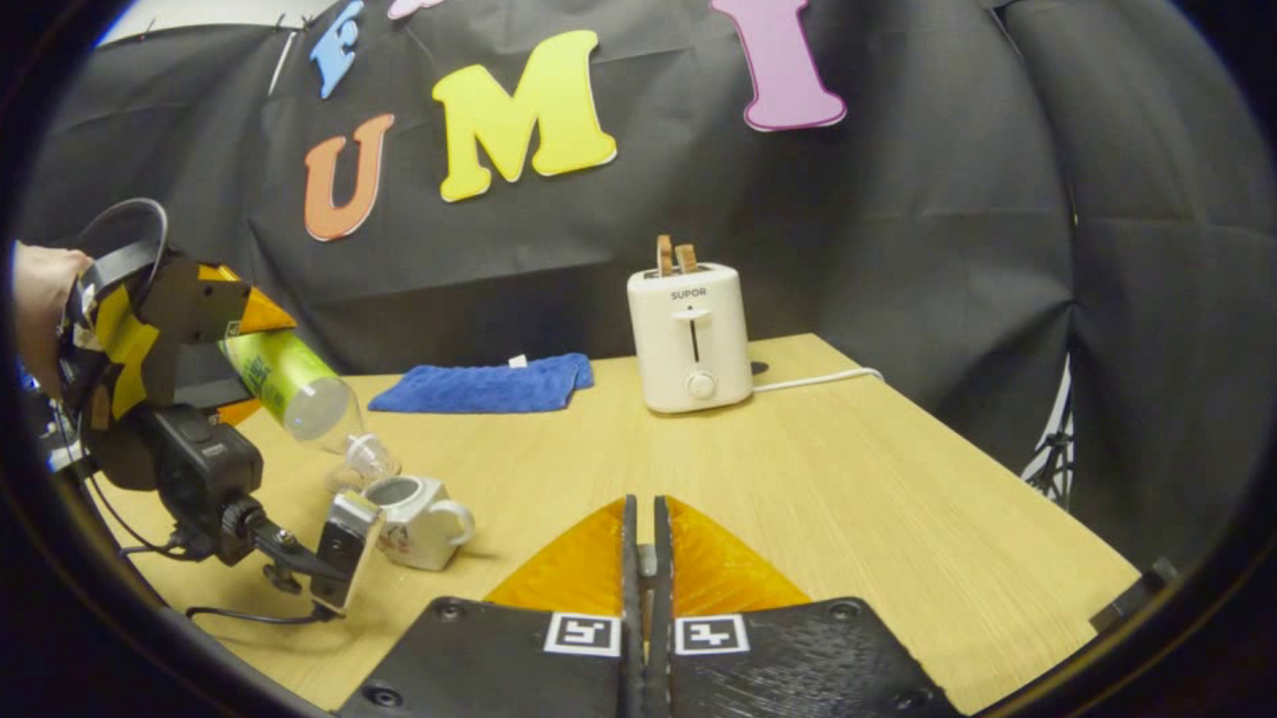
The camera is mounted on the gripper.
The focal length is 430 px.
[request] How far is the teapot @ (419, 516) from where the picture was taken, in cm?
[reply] approx. 20.3cm
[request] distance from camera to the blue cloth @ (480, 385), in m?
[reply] approx. 0.595m
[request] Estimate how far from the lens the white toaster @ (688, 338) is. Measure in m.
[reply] approx. 0.438m
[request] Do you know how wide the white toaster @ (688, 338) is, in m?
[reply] approx. 0.119m
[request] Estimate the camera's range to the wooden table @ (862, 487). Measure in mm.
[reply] approx. 258mm
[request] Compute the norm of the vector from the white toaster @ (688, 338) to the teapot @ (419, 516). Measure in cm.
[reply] approx. 31.4cm
